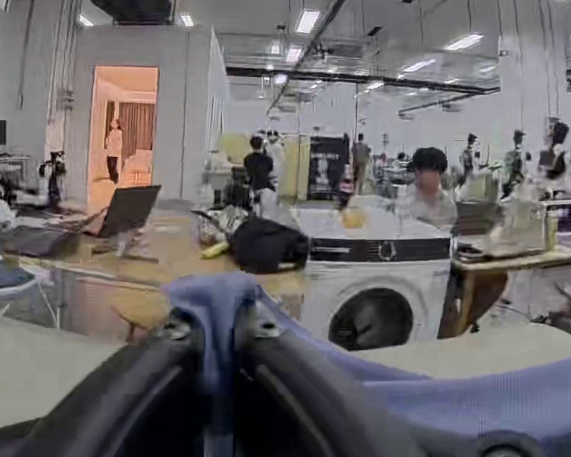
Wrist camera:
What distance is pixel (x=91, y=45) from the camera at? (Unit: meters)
Roughly 5.358 meters from the viewpoint.
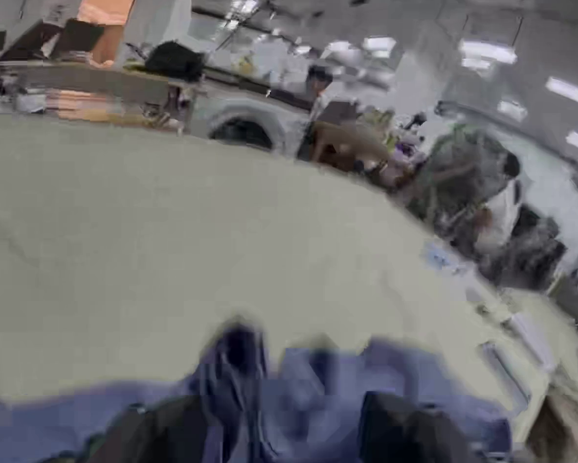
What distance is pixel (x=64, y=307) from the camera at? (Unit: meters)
Roughly 0.177 meters from the viewpoint.
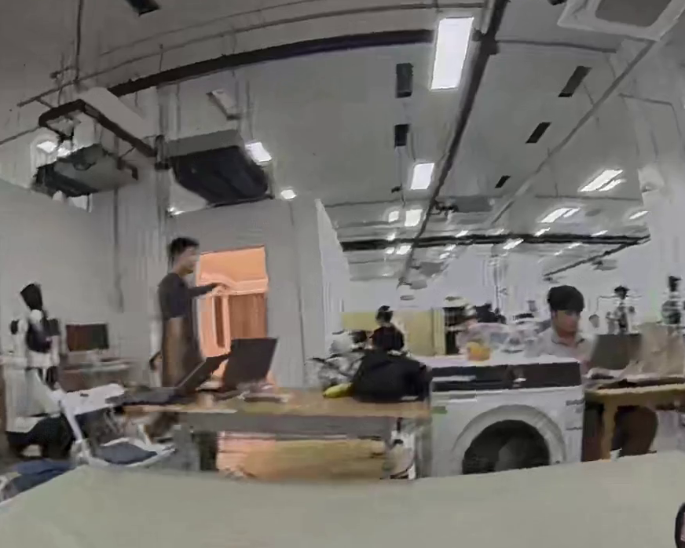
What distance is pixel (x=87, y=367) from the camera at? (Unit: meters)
Roughly 3.964 meters from the viewpoint.
